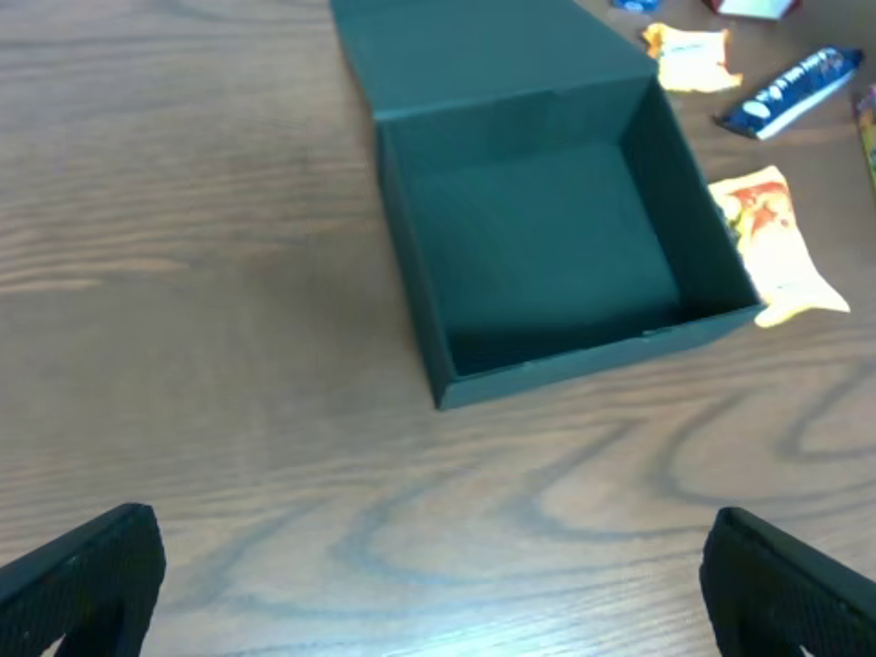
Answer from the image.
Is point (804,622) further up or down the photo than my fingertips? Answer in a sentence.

Point (804,622) is further down in the photo.

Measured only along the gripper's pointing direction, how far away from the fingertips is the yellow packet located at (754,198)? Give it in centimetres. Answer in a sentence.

The forward offset of the yellow packet located at (754,198) from the gripper's fingertips along the approach axis is 37.1 cm.

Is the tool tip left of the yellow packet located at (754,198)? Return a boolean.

True

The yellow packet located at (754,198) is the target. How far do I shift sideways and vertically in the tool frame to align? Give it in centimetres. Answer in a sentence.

To center the yellow packet located at (754,198) on the tool axis, the gripper moves 24.5 cm right and 3.4 cm down.

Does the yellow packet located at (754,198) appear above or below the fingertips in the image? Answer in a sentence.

The yellow packet located at (754,198) appears above the fingertips in the image.

